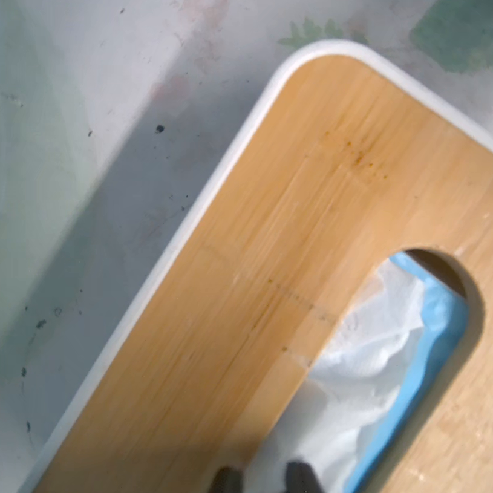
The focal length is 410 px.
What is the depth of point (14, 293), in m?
0.17
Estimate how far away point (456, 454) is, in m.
0.10
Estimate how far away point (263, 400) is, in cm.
10.1
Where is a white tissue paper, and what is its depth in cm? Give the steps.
Location: (344, 400)
Opposite edges: (291, 400), (366, 447)
Size in the image = √((366 - 291)² + (447 - 400)²) = 89 px
Real size ≈ 2.2 cm
Distance = focal length · real size / size in the image = 410 · 2.2 / 89 = 10.1 cm
